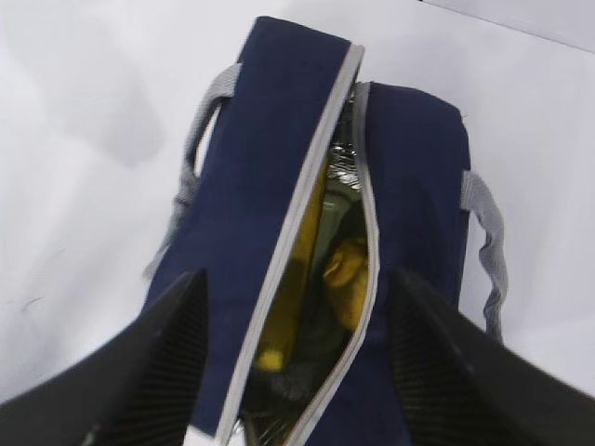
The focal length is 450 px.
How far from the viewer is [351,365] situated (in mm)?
222

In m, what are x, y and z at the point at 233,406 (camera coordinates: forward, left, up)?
(0.226, 0.032, -0.099)

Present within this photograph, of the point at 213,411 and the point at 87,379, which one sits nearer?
the point at 87,379

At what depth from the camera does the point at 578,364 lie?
0.394 metres

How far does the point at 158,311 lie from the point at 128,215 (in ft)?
1.226

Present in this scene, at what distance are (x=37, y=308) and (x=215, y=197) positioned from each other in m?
0.305

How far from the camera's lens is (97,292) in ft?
1.401

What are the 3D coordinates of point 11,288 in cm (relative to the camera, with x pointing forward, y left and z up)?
(43.1, 27.0, -7.7)

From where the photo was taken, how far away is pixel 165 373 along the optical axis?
8.7cm

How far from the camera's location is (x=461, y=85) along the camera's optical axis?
46.0 centimetres

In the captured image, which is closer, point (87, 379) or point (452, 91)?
point (87, 379)

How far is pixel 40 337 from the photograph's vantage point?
0.420 meters

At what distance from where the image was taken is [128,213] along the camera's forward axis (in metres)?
0.443

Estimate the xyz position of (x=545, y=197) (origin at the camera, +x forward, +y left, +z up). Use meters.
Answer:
(0.431, -0.230, 0.008)

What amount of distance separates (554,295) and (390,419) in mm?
266

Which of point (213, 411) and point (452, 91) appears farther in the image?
point (452, 91)

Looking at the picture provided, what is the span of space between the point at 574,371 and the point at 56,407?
1.441 ft

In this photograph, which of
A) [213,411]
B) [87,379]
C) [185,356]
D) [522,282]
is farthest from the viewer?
[522,282]

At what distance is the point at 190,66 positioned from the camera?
0.474m

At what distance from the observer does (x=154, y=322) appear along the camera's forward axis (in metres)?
0.091

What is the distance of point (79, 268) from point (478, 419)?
435mm

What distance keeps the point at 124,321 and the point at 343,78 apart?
320 millimetres

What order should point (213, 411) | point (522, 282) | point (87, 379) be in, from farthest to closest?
point (522, 282) → point (213, 411) → point (87, 379)
